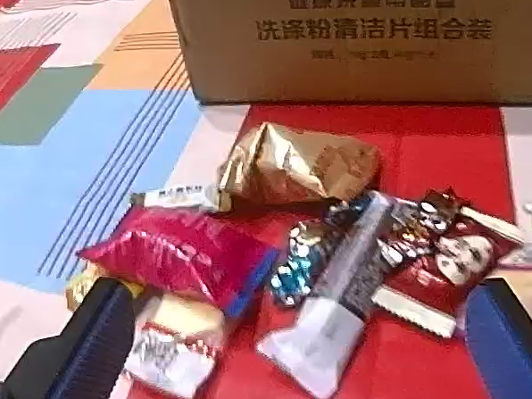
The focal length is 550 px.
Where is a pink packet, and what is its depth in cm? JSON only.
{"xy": [184, 253], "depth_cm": 21.8}
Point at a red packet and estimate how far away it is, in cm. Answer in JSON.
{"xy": [459, 253], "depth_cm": 21.6}
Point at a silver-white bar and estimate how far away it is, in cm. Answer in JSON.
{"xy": [336, 303], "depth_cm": 21.0}
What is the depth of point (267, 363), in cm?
20.8
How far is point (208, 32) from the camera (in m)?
0.322
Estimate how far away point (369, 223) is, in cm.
24.2
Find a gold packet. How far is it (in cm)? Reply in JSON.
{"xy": [296, 164], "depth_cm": 24.9}
